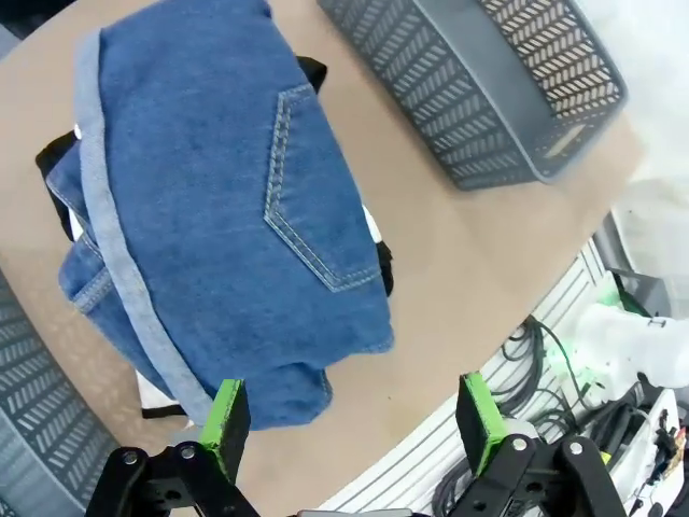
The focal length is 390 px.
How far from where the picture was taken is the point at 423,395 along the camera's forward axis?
1.277 ft

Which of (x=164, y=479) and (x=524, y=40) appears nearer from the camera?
(x=164, y=479)

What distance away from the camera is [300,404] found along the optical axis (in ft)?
0.827

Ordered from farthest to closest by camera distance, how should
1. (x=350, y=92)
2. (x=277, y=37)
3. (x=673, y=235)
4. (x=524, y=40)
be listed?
1. (x=673, y=235)
2. (x=524, y=40)
3. (x=350, y=92)
4. (x=277, y=37)

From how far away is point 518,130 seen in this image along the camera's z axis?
41.8 cm

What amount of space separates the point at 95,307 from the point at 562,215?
50.5 cm

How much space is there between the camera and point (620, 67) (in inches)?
45.49

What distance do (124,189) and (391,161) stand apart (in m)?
0.261

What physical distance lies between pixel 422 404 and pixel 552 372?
380 mm

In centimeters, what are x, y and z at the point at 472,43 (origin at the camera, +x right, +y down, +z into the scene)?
(15.7, -26.1, 40.1)

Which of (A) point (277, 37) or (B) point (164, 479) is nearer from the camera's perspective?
(B) point (164, 479)

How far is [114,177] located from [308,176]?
0.109 m

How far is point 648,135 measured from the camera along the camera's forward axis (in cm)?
122.5

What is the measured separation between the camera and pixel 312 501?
14.01 inches

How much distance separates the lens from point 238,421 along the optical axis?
0.119 meters

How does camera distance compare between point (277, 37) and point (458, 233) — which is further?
point (458, 233)

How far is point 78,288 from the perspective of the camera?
0.201 meters

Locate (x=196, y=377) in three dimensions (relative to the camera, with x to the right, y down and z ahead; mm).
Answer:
(-94, 76, 233)

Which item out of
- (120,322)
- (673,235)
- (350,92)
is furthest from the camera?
(673,235)

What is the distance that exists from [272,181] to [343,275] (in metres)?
0.074

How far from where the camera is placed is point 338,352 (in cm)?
24.9

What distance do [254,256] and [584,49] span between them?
0.422 meters

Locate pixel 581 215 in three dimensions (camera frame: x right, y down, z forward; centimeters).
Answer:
(32.5, -6.0, 45.6)
